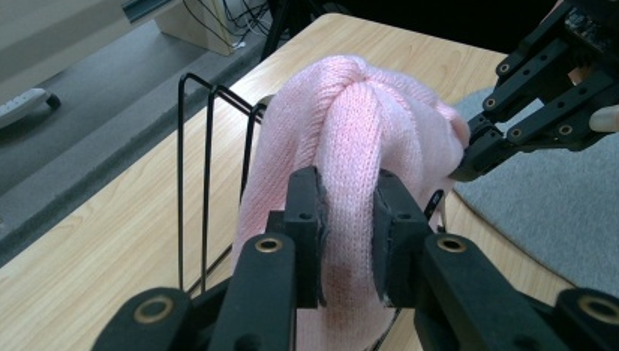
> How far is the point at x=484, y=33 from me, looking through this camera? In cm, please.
Looks like 115.8 centimetres.
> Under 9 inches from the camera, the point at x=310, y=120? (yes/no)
Yes
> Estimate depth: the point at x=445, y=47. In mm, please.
It's 476 millimetres away.
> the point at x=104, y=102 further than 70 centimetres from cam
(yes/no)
Yes
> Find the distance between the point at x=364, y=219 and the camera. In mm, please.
Approximately 89 millimetres.
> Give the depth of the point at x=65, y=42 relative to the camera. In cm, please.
Its depth is about 107.3 centimetres.
